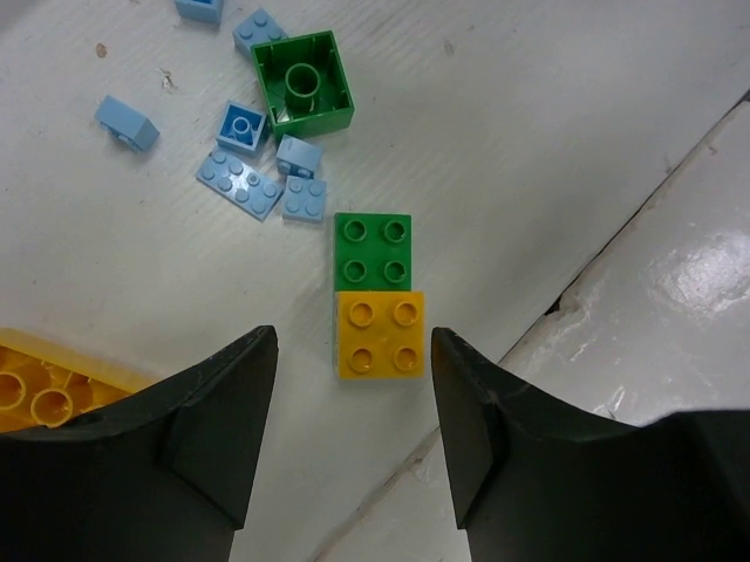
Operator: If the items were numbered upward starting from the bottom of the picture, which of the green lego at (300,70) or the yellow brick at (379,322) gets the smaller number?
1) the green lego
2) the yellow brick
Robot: 2)
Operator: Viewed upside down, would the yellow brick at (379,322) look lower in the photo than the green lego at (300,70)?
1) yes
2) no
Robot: 2)
